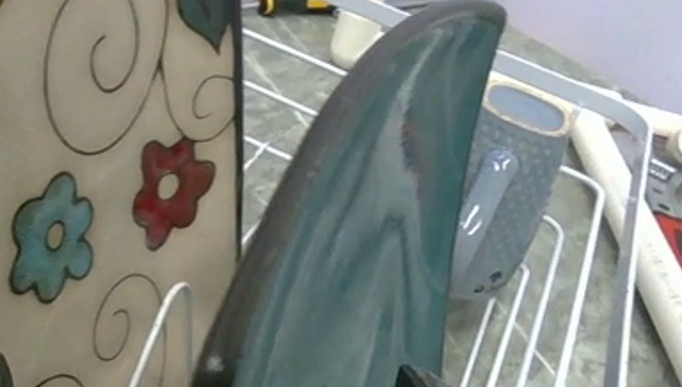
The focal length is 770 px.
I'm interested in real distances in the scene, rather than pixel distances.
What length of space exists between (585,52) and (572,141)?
235mm

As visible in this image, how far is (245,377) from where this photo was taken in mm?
82

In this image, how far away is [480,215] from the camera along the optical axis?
0.341 meters

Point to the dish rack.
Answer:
(617, 286)

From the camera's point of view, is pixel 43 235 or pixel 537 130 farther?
pixel 537 130

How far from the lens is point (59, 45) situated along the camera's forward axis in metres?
0.186

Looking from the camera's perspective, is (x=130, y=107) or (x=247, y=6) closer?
(x=130, y=107)

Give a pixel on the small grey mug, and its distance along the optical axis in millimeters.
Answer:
[510,189], 351 millimeters

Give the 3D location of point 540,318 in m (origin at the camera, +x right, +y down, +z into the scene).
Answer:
(0.105, 0.067, 0.420)

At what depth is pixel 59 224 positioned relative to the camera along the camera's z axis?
0.198 metres

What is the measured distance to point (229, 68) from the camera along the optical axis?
0.842ft

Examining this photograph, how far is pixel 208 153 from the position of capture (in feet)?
0.853

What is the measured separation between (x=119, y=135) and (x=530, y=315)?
0.287m

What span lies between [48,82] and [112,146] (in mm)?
34

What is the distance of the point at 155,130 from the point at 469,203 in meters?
0.159

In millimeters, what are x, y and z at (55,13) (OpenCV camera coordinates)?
(-68, -43, 182)

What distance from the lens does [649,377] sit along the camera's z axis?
0.421 m

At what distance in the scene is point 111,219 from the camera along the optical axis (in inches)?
8.67

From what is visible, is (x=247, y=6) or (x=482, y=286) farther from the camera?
(x=247, y=6)
